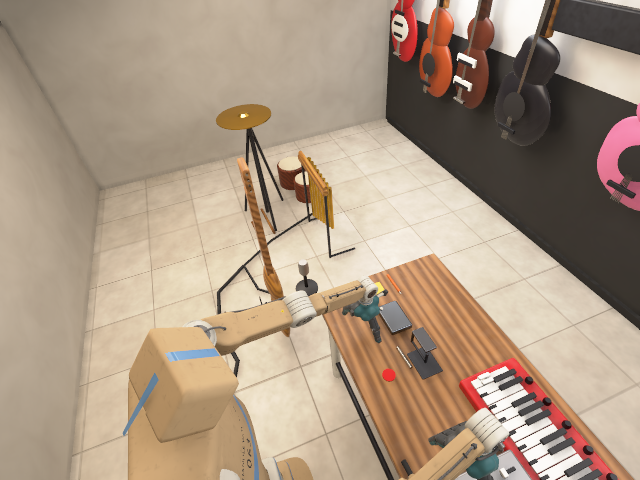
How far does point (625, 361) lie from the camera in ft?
7.567

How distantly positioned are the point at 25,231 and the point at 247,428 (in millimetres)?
2281

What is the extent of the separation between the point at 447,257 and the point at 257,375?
5.717ft

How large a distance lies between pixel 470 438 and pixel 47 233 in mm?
2989

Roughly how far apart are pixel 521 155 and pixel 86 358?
11.817 feet

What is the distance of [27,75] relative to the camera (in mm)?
3212

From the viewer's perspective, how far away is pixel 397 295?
1889 millimetres

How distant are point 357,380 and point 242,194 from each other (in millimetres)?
2745

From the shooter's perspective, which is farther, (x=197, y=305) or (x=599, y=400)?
(x=197, y=305)

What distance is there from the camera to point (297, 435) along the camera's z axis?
213.7 centimetres

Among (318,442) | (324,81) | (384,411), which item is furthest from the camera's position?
(324,81)

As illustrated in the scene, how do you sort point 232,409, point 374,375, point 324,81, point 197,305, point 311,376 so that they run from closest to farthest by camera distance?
1. point 232,409
2. point 374,375
3. point 311,376
4. point 197,305
5. point 324,81

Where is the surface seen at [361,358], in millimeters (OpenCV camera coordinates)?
(184, 526, 1653)

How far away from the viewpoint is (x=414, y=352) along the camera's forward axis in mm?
1646

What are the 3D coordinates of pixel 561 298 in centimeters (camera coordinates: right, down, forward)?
(173.5, 42.0, 267.7)

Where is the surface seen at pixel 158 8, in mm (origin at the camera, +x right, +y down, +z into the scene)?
(-1448, -2075, 3339)

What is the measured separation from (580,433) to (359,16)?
13.503ft

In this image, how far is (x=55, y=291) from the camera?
2540 millimetres

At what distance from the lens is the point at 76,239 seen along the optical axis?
3.145 meters

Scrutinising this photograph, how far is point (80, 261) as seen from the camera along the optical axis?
3086 millimetres

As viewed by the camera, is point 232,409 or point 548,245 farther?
point 548,245

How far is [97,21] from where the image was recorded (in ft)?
10.638

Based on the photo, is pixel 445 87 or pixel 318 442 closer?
pixel 318 442
